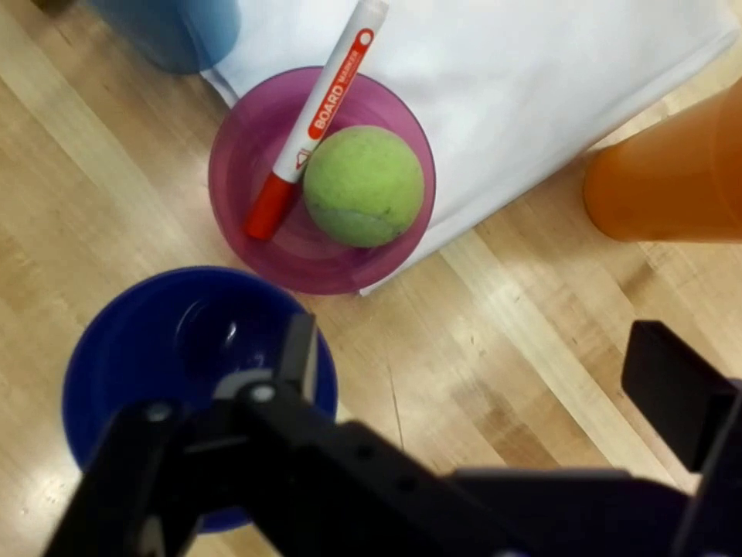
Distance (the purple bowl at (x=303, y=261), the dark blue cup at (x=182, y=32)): 127 mm
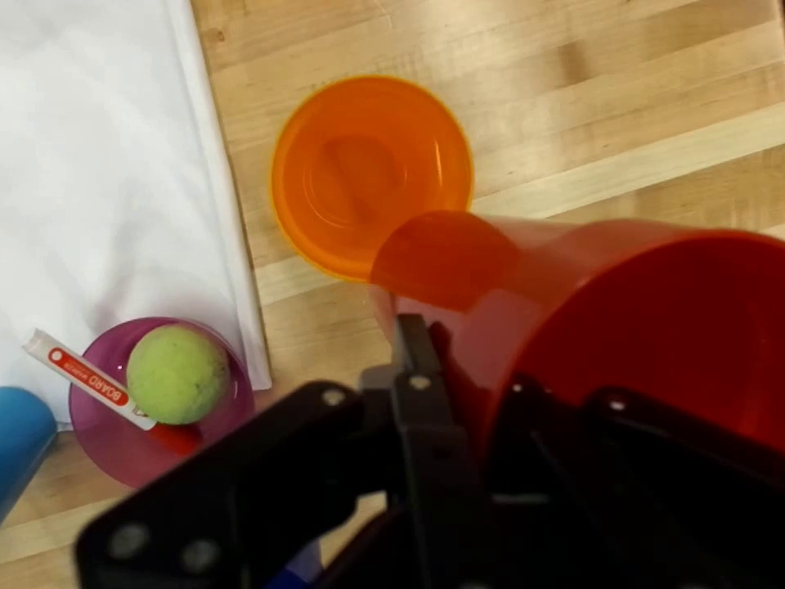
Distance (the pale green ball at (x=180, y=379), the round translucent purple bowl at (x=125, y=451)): 86 mm
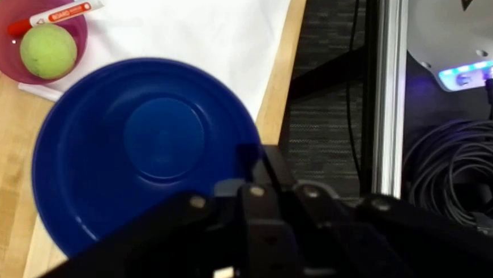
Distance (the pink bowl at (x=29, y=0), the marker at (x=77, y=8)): 76 mm
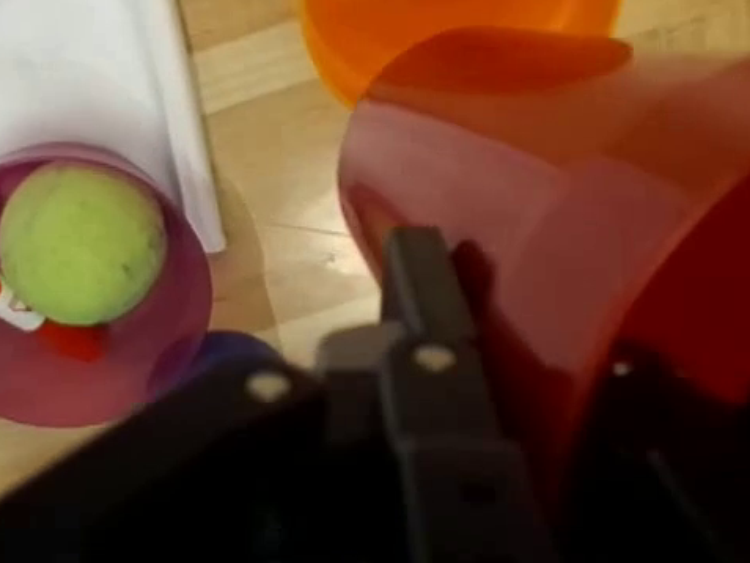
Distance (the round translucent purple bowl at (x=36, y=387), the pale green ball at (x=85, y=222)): 97 mm
